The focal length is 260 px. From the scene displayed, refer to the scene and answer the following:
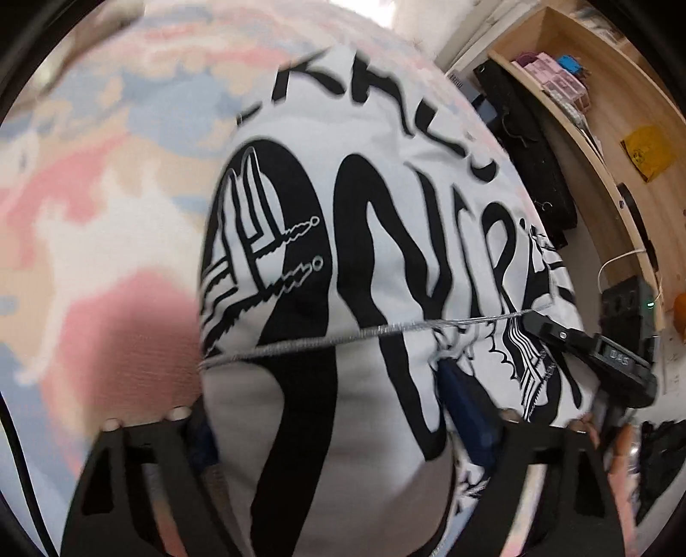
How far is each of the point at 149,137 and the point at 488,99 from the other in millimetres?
1147

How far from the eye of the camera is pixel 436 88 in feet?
1.45

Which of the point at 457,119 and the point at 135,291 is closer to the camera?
the point at 135,291

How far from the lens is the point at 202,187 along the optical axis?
13.3cm

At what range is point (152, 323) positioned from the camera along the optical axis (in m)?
0.10

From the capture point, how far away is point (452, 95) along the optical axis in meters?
0.48

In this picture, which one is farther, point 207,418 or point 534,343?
point 534,343

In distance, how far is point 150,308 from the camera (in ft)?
0.33

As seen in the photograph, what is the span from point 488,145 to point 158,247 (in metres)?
0.61

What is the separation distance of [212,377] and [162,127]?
0.586 ft

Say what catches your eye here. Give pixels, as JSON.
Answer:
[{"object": "large white garment", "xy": [377, 265]}, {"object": "bedspread", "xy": [85, 180]}, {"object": "wooden shelf", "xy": [600, 141]}]

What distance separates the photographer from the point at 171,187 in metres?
0.12

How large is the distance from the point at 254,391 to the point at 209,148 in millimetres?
159

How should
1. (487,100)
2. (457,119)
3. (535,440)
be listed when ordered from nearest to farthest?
(535,440), (457,119), (487,100)

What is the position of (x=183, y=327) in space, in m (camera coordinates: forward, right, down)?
(0.105, -0.072, 0.017)

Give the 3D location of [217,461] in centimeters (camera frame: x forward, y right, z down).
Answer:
(6.1, -3.8, 5.2)

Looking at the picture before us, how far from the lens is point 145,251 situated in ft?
0.35

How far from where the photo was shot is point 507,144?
2.361 feet
